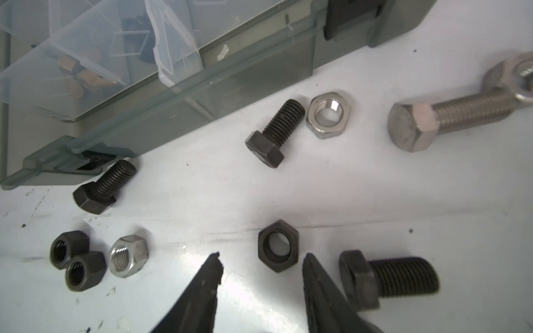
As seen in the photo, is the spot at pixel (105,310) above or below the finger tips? Below.
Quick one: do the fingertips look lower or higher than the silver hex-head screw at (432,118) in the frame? Lower.
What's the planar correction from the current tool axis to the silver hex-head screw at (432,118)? Right by 8.4 cm, up by 6.3 cm.
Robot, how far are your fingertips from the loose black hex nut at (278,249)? Around 2.8 cm.
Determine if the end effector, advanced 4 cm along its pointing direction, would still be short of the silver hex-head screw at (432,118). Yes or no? No.
